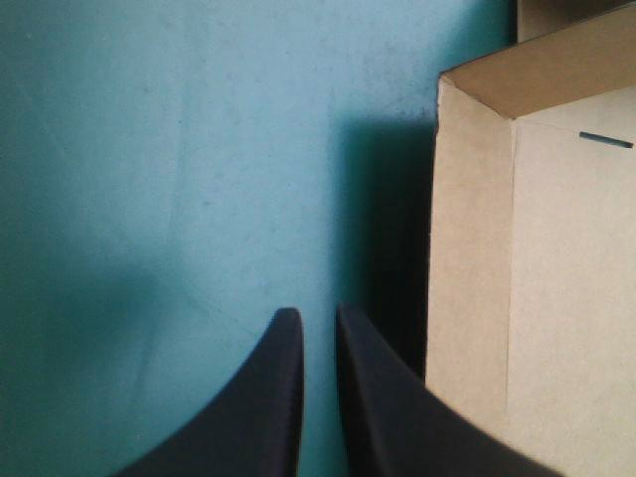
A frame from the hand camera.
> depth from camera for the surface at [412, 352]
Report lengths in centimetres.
26.0 centimetres
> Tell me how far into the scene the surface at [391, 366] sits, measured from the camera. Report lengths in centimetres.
8.7 centimetres
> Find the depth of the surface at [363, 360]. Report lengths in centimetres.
8.9 centimetres
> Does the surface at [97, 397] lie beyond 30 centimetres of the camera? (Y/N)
N
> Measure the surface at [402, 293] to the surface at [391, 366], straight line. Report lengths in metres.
0.175 metres
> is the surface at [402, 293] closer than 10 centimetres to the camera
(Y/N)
N
